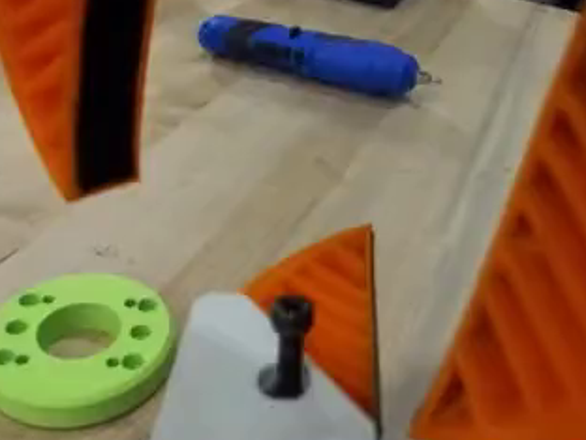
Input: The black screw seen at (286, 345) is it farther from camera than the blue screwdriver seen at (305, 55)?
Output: No.
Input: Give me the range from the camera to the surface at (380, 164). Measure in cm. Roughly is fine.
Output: It's about 53 cm away.
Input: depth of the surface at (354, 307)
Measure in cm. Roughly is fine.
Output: Its depth is about 19 cm.
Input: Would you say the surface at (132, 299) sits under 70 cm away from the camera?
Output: Yes.
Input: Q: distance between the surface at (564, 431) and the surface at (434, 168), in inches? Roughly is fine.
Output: It's about 17 in.
